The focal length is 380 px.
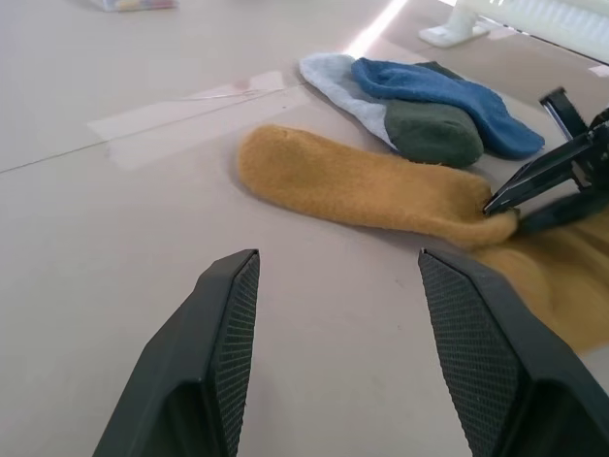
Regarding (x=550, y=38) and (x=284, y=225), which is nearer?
(x=284, y=225)

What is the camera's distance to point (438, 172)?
0.241 m

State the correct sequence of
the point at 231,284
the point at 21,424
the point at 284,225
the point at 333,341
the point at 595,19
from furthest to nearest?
the point at 595,19, the point at 284,225, the point at 333,341, the point at 21,424, the point at 231,284

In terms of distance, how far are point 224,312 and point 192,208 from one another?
0.149 m

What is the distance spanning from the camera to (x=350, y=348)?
16.0cm

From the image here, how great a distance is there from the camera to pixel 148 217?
19.9 centimetres

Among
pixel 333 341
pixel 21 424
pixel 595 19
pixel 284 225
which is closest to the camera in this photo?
pixel 21 424

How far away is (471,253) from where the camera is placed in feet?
0.694

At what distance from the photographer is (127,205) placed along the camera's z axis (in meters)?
0.203

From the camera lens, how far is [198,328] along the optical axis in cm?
6.6

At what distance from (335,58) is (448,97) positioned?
0.121 meters

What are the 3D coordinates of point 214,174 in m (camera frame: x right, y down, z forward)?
(-0.054, -0.033, 0.233)

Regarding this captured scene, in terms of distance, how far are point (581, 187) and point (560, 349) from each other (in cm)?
19.7

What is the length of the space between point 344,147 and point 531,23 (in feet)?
0.938

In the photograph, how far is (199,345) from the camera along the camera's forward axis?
63 mm

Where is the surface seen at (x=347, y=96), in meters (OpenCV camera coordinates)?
(0.037, -0.113, 0.326)

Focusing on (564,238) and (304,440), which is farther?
(564,238)

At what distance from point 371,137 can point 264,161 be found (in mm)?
109

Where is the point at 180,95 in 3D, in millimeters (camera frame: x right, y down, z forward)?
(-96, -104, 297)

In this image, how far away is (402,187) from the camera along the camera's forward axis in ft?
0.764

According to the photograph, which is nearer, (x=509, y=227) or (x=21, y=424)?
(x=21, y=424)

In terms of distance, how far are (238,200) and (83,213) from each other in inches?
3.11

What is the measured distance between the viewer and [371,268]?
196mm
